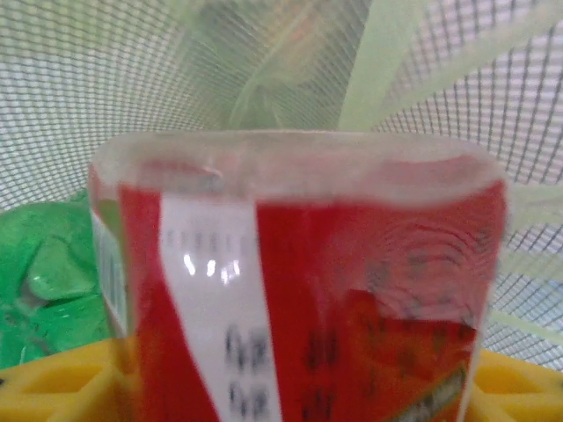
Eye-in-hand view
Question: Let me know the depth of pixel <5, 234>. [centimeters] Roughly is fine.
Answer: Approx. 11 centimetres

Question: Does pixel <5, 249> sit beyond the 22 centimetres mark from the camera? Yes or no?
Answer: No

